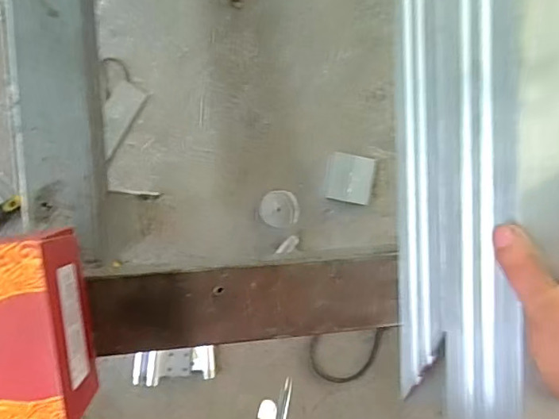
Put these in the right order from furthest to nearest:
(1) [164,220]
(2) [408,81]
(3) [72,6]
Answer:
(1) [164,220], (3) [72,6], (2) [408,81]

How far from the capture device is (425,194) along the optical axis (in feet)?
1.421

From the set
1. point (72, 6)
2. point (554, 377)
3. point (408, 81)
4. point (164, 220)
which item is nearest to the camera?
point (554, 377)

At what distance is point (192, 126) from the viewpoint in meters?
0.902

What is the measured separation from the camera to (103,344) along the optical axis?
459mm

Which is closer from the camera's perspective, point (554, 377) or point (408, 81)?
point (554, 377)

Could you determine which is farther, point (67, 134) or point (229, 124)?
point (229, 124)

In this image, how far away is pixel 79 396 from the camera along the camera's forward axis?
0.405 metres

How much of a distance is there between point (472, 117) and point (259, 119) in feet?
1.967

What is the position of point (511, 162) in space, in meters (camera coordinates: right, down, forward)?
(0.148, -0.030, 0.312)

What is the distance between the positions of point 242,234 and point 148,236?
0.557 feet

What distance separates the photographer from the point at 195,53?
90.4 centimetres

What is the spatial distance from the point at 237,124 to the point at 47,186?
17.26 inches

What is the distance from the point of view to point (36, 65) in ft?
1.757

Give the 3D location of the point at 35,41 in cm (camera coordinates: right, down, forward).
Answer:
(-26.7, -18.4, 53.4)

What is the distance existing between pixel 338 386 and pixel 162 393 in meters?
0.332

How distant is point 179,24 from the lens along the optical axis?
0.899m

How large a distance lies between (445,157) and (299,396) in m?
0.665

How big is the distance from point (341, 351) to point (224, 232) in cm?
32.2

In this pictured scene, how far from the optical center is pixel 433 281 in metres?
0.424

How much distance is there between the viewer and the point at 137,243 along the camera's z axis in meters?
0.862

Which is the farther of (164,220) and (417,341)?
(164,220)

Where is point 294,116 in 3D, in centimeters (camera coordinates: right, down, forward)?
(2.8, -17.7, 92.4)
